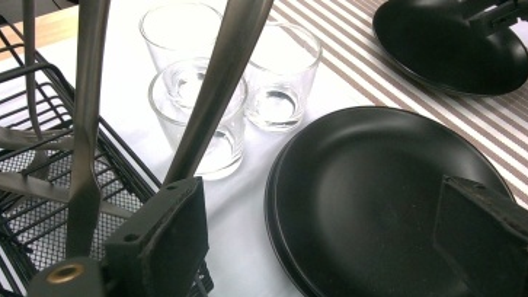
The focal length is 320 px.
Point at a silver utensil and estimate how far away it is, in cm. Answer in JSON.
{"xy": [83, 201], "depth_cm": 17.3}
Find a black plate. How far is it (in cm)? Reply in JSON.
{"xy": [360, 168], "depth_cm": 30.0}
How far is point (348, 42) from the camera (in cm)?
43.0
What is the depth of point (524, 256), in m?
0.065
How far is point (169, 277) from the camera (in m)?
0.075
